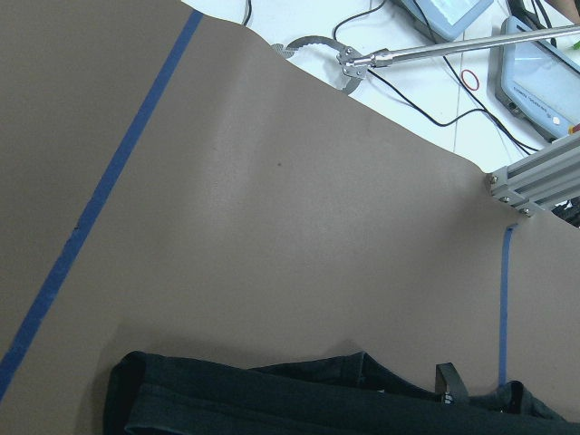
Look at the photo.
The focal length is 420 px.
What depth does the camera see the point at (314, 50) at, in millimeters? Estimated at 595 mm.
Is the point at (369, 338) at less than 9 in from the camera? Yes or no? No.
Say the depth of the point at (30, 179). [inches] 11.4 in from the camera.
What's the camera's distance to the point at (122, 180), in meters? 0.315 m.
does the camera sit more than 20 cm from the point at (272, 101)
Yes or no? Yes.
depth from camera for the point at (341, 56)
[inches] Its depth is about 23.2 in.
